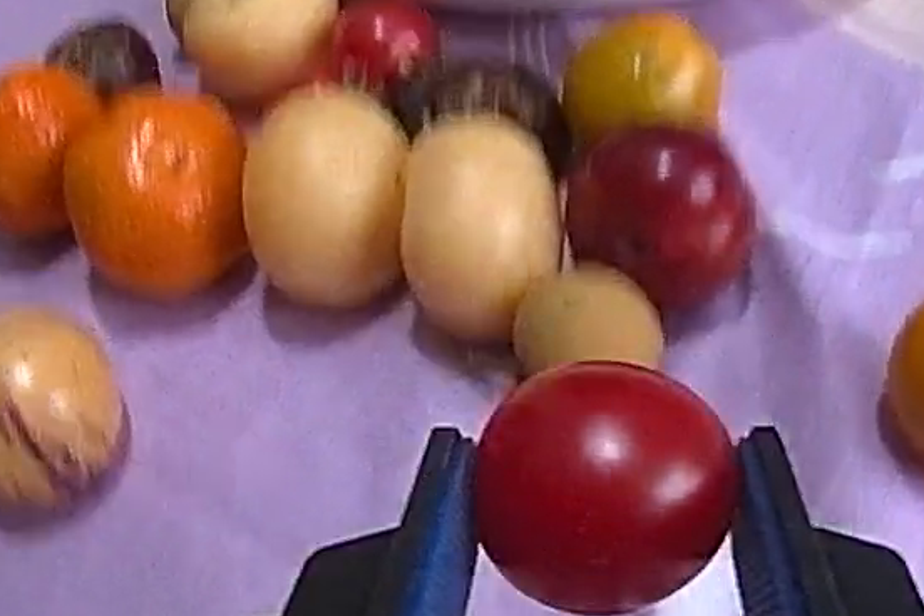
[request] If a printed copy of the photo were rotated by 180 degrees twice, where would the small red tomato at (606, 481) be, right or left?
[reply] Right.
[request] Is the strip of image to the left of the small red tomato at (606, 481) wider than the strip to its right?
[reply] Yes.
